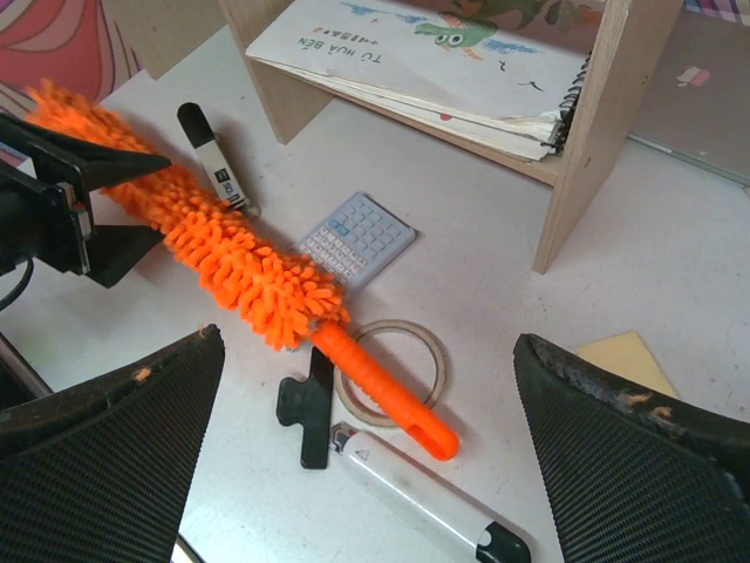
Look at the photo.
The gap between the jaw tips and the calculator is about 30.2 centimeters.
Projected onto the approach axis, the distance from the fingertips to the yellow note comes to 11.3 centimeters.
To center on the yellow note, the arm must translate right.
